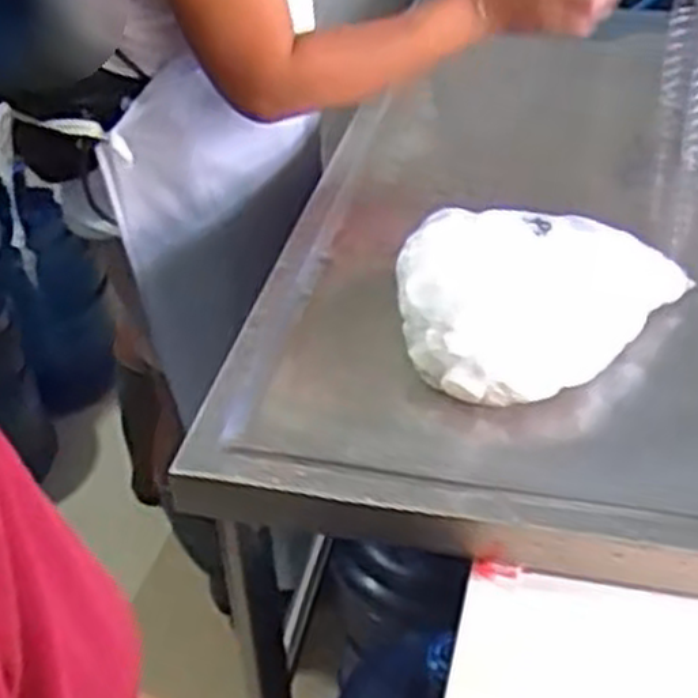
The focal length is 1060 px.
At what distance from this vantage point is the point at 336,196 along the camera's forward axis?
993 millimetres

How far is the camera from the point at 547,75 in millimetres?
1222

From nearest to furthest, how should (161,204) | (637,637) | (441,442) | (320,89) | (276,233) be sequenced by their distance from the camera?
(637,637) → (441,442) → (320,89) → (161,204) → (276,233)

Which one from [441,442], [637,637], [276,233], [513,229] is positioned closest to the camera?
[637,637]

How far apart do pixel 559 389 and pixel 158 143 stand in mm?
527

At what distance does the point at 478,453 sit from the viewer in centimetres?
75.5

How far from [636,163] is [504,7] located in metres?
0.26

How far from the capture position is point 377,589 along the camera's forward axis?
4.214ft

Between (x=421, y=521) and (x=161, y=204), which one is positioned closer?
(x=421, y=521)

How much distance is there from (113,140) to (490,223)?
0.41 meters

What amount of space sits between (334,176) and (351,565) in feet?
1.68

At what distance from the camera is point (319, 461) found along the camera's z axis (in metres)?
0.75

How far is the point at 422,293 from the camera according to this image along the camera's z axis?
78.5 centimetres

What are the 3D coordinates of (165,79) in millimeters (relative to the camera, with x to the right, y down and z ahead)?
(-182, -267, 1040)

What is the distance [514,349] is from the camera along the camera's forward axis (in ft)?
2.50

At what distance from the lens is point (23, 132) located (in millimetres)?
1133

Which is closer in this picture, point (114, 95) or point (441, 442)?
point (441, 442)

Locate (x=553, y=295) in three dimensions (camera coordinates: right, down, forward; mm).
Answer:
(153, -40, 791)

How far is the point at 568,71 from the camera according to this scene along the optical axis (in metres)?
1.22

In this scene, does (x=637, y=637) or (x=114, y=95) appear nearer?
(x=637, y=637)

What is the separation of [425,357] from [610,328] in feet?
0.45

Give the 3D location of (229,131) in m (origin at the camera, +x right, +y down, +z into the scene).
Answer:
(-0.124, -0.226, 1.091)

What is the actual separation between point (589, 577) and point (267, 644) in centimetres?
29.9
